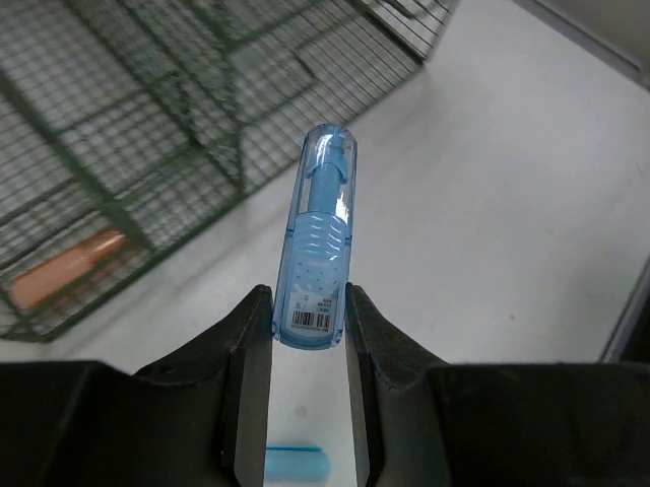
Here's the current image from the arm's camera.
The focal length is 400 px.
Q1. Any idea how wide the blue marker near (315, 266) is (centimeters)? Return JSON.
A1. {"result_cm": 2.4}

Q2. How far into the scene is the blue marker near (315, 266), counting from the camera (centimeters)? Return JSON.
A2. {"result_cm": 13.7}

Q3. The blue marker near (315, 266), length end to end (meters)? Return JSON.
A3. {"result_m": 0.084}

